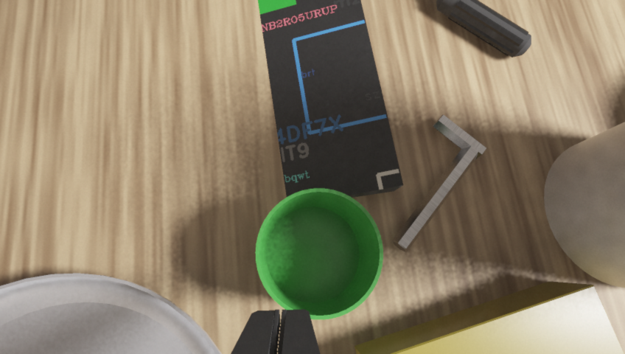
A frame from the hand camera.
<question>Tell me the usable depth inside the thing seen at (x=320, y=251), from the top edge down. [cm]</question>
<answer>3.1 centimetres</answer>
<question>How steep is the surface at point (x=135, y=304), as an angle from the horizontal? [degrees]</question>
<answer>28 degrees</answer>
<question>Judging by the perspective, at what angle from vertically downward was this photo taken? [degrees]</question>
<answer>15 degrees</answer>
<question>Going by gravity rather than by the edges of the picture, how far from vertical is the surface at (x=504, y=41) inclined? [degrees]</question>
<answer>22 degrees</answer>
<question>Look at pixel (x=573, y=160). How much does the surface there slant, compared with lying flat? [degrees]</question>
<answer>87 degrees</answer>
